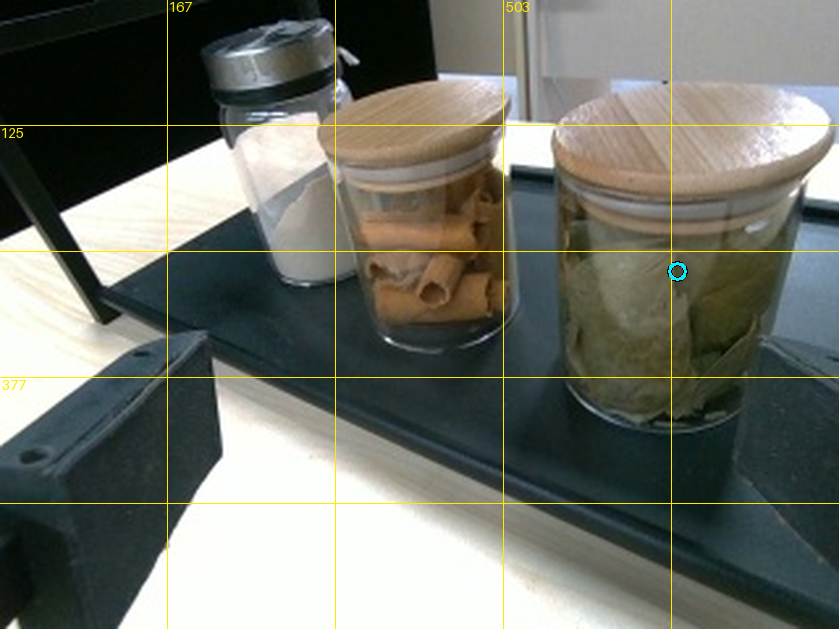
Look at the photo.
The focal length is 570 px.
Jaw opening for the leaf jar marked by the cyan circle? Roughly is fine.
about 6cm
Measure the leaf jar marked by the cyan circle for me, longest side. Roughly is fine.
about 10cm
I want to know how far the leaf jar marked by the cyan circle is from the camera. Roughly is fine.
about 15cm
